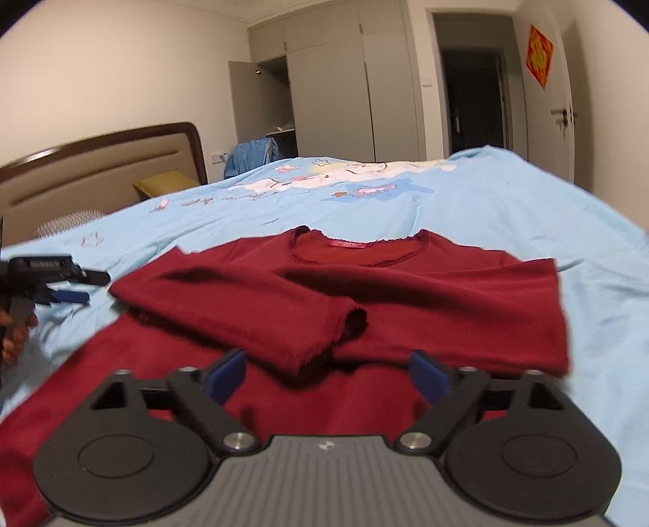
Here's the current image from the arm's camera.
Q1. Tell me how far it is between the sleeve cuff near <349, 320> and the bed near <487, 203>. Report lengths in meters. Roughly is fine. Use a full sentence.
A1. From the sleeve cuff near <349, 320> to the bed near <487, 203> it is 0.4 meters.

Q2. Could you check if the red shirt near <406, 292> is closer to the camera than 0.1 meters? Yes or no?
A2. no

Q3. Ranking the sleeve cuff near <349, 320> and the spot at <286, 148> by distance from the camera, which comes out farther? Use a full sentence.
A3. Of the sleeve cuff near <349, 320> and the spot at <286, 148>, the camera is farther from the spot at <286, 148>.

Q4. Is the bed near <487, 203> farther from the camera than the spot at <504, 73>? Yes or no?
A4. no

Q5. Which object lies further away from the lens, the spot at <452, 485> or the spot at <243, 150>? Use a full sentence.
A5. In terms of distance to the camera, between the spot at <452, 485> and the spot at <243, 150> the larger belongs to the spot at <243, 150>.

